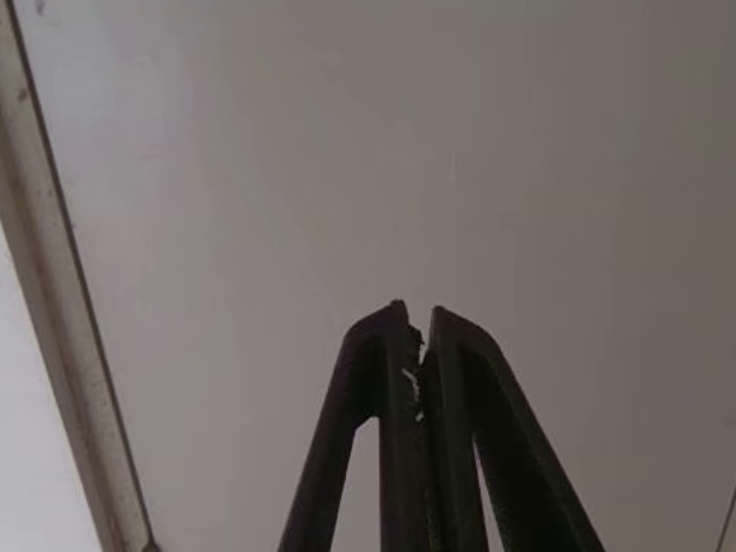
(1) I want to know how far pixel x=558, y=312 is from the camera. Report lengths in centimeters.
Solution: 70.1
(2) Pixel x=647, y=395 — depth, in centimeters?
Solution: 74.5
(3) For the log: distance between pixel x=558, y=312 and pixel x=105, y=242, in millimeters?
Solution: 321
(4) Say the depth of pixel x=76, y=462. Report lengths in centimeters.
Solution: 75.0
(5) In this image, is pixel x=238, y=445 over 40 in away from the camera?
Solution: nope
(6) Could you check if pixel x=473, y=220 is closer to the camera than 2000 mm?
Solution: yep
